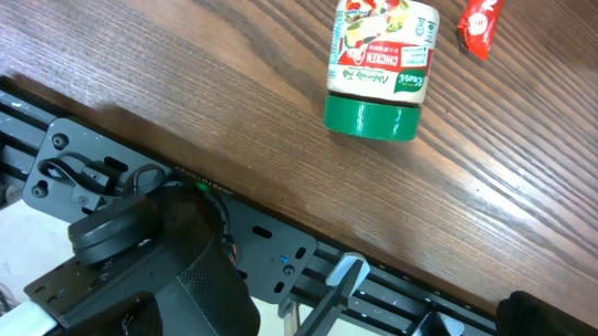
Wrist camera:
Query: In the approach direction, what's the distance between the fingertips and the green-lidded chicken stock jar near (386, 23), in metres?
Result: 0.156 m
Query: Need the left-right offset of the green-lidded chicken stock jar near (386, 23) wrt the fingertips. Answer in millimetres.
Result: right 30 mm
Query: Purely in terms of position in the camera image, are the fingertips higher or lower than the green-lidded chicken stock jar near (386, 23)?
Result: lower
